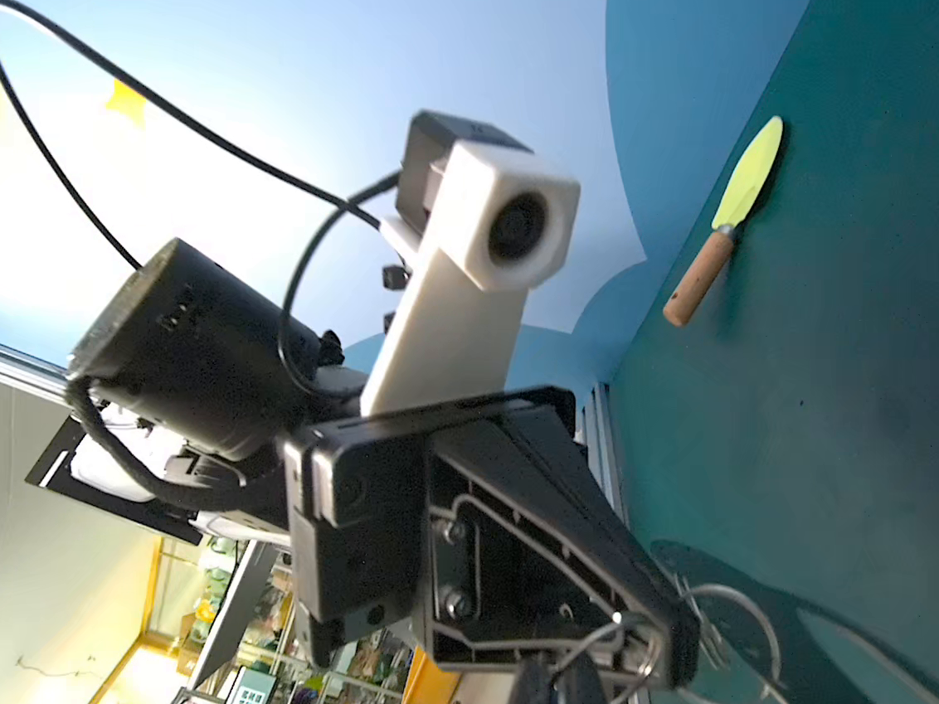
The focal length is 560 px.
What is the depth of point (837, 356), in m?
0.300
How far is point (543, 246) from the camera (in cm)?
15.0
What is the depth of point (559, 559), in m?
0.132
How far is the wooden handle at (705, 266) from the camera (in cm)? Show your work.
Physical span ≈ 8.9 cm
Edges: (671, 322), (729, 230)
Apparent span = √((729 - 671)² + (322 - 230)²) = 109 px
Depth = focal length · physical span / apparent span = 560 · 8.9 / 109 = 45.7 cm
